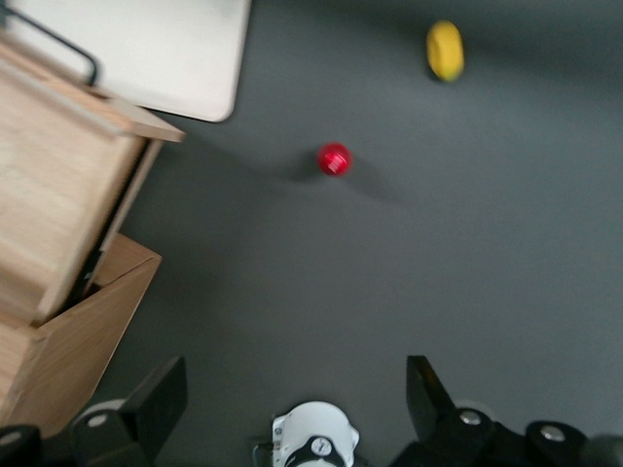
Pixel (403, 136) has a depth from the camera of 675 millimeters.
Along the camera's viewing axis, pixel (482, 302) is 755 millimeters out.
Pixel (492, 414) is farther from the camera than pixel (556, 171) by 130 millimeters.
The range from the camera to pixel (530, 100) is 660 millimeters.
